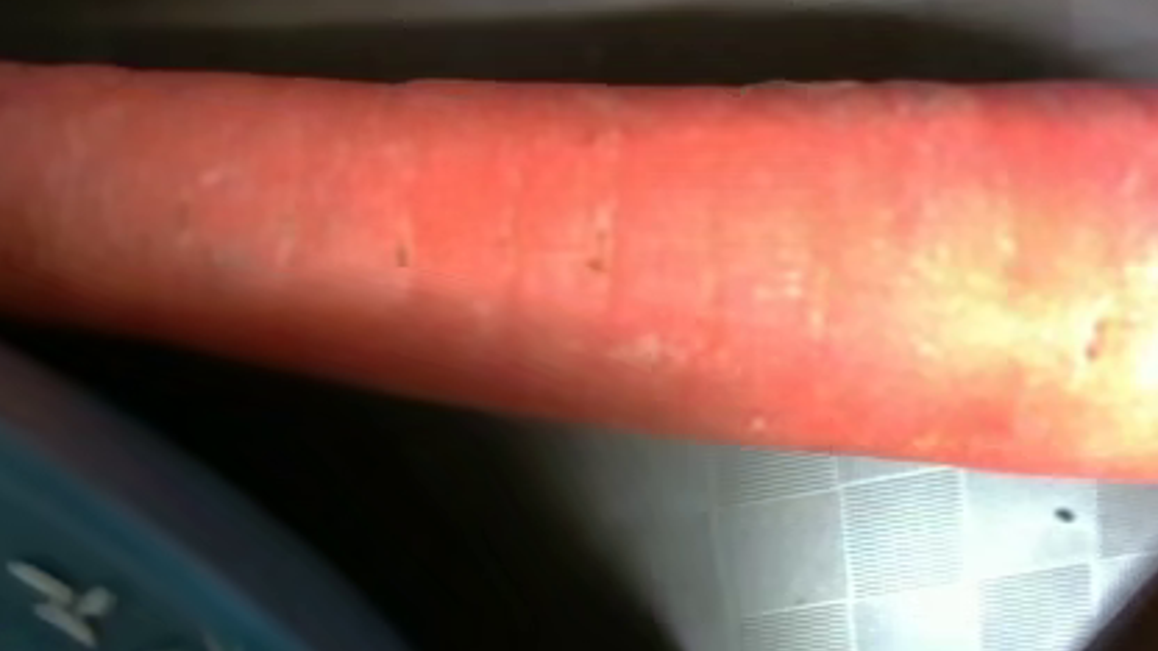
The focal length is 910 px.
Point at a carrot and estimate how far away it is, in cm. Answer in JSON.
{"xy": [1009, 276], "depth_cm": 6.3}
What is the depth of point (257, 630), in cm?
6.3
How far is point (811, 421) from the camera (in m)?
0.068
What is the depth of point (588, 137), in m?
0.064
